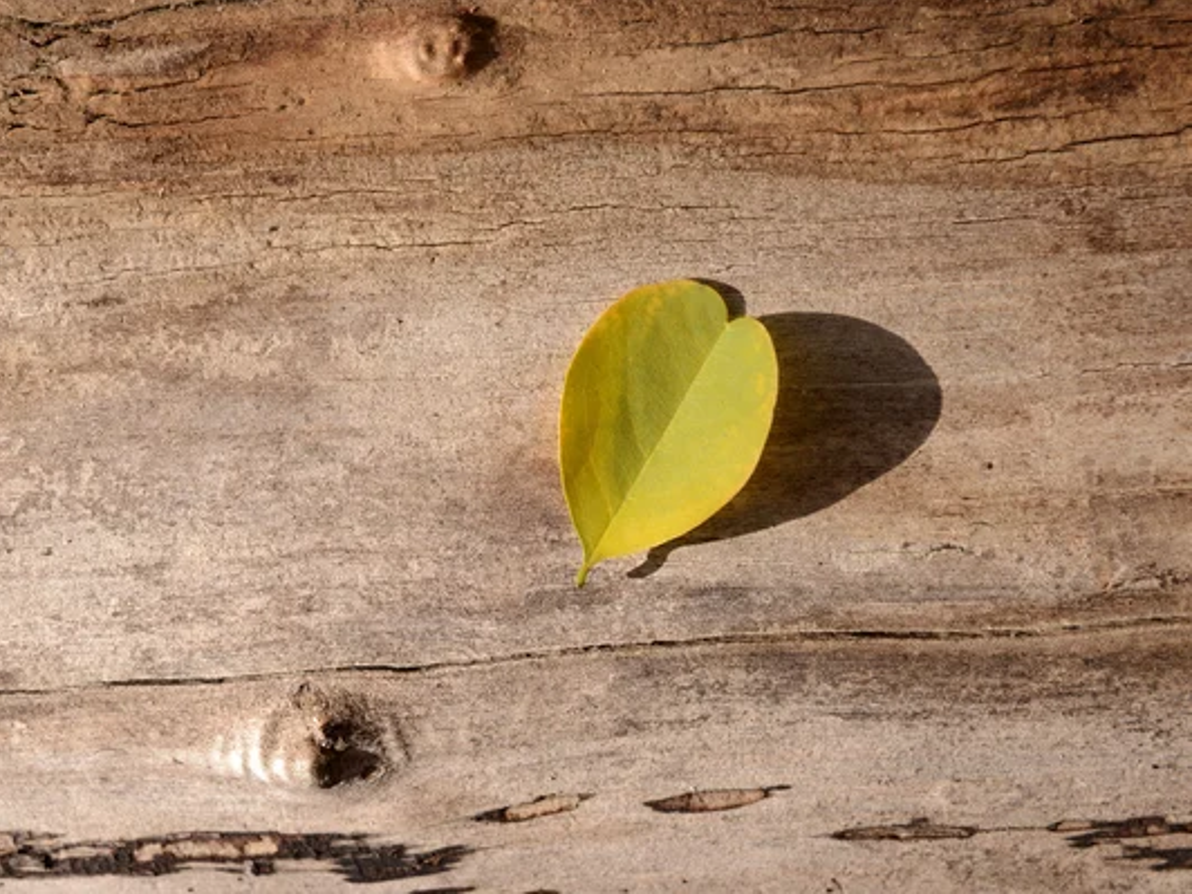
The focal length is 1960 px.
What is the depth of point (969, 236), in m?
0.355
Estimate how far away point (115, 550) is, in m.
0.360
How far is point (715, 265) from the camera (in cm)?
35.6
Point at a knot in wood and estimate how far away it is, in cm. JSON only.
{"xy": [440, 50], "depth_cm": 35.2}
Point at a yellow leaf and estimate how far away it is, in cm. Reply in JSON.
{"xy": [662, 417], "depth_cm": 34.1}
